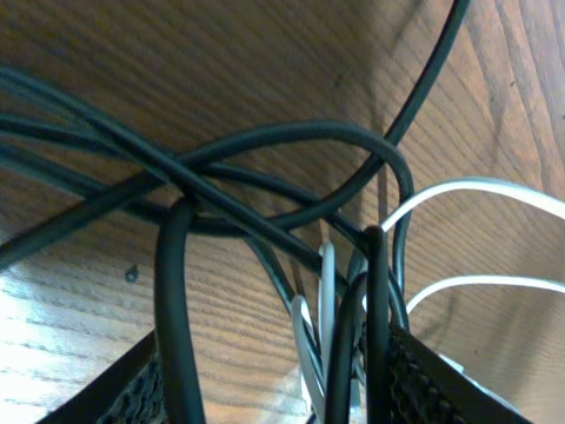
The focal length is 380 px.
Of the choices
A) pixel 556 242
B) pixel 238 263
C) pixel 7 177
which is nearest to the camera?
pixel 7 177

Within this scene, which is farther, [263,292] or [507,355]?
[507,355]

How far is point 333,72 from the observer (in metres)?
0.121

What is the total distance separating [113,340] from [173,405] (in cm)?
6.3

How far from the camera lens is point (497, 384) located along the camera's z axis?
326 millimetres

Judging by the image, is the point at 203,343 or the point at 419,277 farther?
the point at 419,277

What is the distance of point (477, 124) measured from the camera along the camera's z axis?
17.2 cm

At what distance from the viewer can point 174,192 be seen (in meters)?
0.106

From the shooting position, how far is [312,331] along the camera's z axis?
0.143m

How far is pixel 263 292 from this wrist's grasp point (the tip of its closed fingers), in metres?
0.044

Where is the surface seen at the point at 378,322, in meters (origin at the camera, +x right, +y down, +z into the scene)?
(0.022, 0.025, 0.086)

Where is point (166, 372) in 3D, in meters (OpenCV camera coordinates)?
(-0.019, 0.027, 0.063)

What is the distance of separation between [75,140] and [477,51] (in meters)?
0.151

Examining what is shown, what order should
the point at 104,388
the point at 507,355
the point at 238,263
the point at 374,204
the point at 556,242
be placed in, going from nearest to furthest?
the point at 104,388 → the point at 238,263 → the point at 374,204 → the point at 556,242 → the point at 507,355

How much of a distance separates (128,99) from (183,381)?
0.065 meters

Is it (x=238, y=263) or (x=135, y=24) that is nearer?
(x=135, y=24)

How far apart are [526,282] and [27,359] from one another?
0.299 m

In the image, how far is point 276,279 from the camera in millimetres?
137

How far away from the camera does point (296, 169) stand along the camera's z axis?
12.6cm

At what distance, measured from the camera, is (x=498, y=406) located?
5.9cm

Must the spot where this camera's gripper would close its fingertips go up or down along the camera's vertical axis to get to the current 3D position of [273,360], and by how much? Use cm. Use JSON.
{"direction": "down", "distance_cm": 2.7}

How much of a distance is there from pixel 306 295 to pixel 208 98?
0.278 ft

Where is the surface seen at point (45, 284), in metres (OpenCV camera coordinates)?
(-0.061, 0.019, 0.096)

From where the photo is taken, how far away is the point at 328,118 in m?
0.126

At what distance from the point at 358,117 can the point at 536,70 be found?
4.44 inches

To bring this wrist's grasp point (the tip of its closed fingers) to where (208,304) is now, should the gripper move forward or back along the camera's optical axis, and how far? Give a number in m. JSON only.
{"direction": "forward", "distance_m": 0.032}

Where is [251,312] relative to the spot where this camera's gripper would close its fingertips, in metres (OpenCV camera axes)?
(-0.009, 0.003, 0.044)
